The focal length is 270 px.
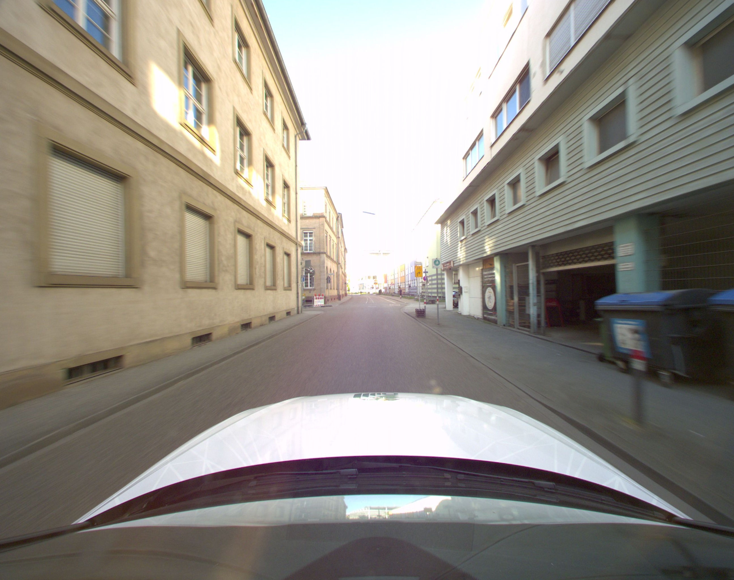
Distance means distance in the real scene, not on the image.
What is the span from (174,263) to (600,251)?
10752 mm

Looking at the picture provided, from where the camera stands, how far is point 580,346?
7.73 metres

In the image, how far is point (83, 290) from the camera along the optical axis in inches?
181

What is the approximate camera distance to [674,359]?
4.12 meters

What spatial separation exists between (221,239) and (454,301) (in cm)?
1792

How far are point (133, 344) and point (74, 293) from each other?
1.47 meters

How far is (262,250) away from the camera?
12.4m

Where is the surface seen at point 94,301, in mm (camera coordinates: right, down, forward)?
(-4878, 227, 4826)

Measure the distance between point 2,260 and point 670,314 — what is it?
943cm

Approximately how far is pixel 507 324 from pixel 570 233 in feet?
17.4

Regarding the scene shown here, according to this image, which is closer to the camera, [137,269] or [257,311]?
[137,269]

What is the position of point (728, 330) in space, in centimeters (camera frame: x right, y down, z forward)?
(450, 53, 347)

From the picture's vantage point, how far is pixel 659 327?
4.15 m

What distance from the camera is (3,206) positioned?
12.1 feet

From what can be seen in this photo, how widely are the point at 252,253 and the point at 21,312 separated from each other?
25.5 ft

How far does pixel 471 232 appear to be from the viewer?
1390 centimetres

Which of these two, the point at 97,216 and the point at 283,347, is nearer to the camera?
the point at 97,216

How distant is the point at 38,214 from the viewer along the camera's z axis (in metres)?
4.07

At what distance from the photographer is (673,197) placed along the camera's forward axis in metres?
4.63

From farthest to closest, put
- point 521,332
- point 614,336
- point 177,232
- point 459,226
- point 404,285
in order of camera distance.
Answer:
point 404,285 > point 459,226 > point 521,332 > point 177,232 > point 614,336

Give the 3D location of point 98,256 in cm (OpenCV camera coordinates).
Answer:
(-503, -58, 505)

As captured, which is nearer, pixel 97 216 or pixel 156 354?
pixel 97 216

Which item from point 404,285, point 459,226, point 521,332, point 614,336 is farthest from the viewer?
point 404,285
